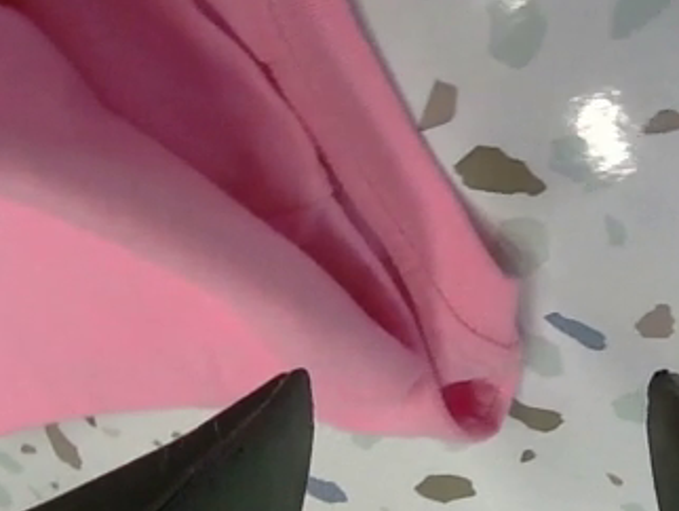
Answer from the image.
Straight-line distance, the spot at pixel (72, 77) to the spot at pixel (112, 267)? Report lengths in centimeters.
5.7 centimeters
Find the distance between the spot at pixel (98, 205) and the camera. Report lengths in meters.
0.167 meters
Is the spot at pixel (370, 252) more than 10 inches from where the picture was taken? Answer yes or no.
no
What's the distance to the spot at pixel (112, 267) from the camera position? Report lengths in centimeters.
22.3 centimeters
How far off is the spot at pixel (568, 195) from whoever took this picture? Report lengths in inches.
7.1 inches
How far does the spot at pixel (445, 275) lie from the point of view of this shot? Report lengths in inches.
8.0 inches
